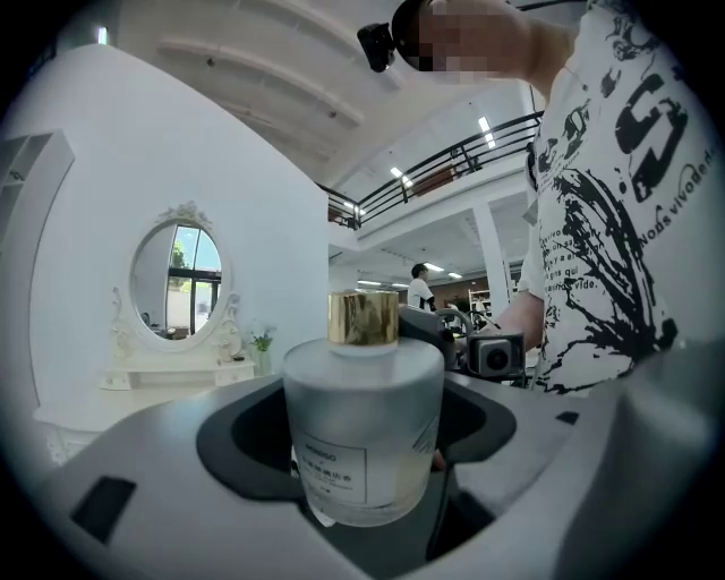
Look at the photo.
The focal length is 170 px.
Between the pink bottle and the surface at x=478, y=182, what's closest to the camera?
The camera can't see the pink bottle from here.

